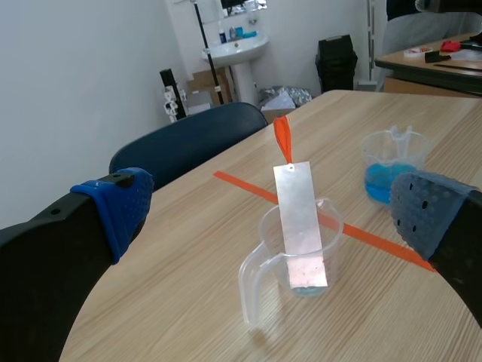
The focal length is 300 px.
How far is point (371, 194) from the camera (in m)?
0.458
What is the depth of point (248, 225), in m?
0.477
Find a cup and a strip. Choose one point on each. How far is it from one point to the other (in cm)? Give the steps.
Cup: pixel (268, 256), depth ≈ 31.0 cm
Strip: pixel (388, 246), depth ≈ 38.1 cm
Difference in the image plane ≈ 16.2 cm
Depth difference = 38.1 − 31.0 = 7.1 cm
Straight-line distance = √(difference in the image plane² + depth difference²) = √(16.2² + 7.1²) = 17.7 cm
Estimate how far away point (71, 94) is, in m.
1.253
